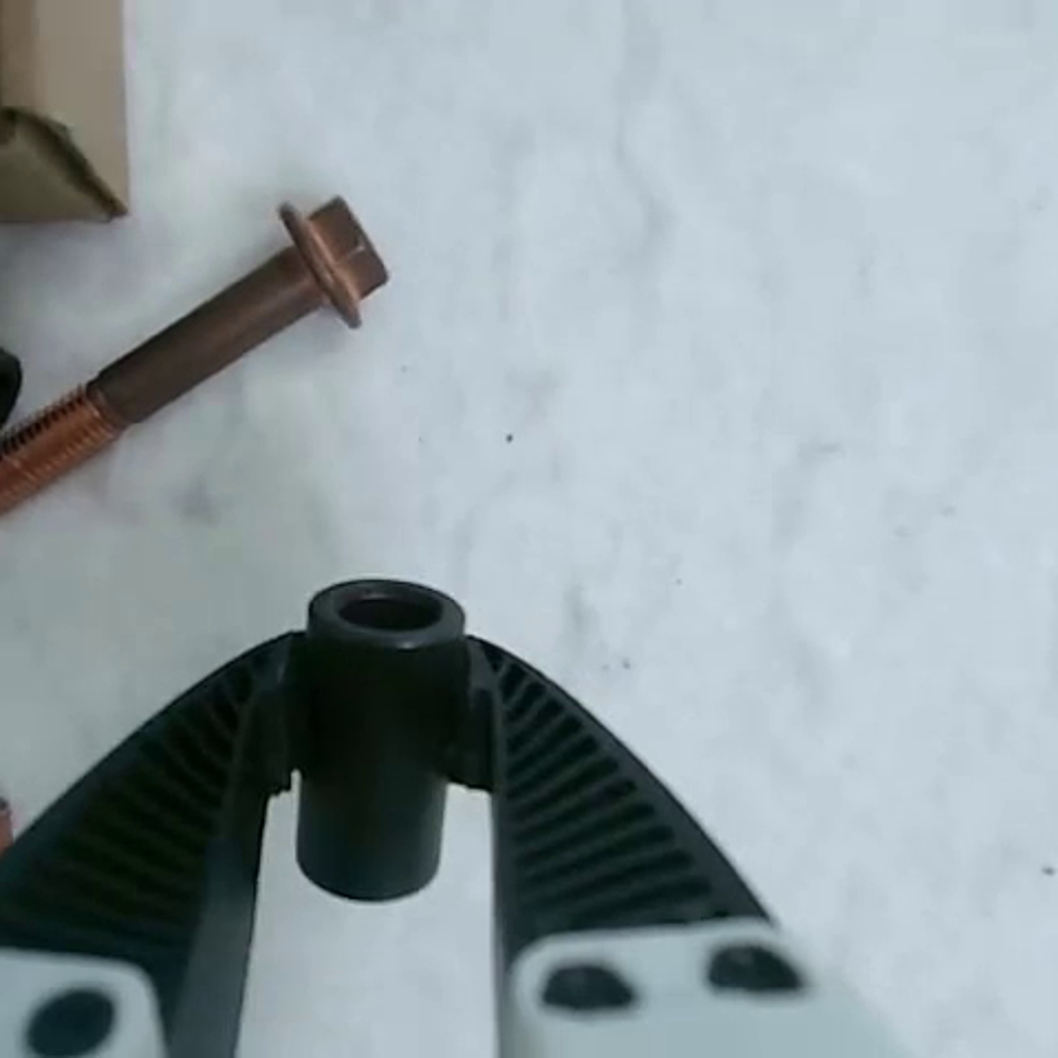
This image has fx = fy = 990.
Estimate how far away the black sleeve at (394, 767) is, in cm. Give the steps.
Real span ≈ 4.1 cm
Opposite edges: (394, 580), (394, 900)
Span in the image = 900 − 580 = 320 px
Distance = focal length × real span / span in the image = 990 × 4.1 / 320 = 12.7 cm
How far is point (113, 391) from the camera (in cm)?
15.0
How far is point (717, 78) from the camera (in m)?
0.155
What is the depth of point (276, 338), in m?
0.158
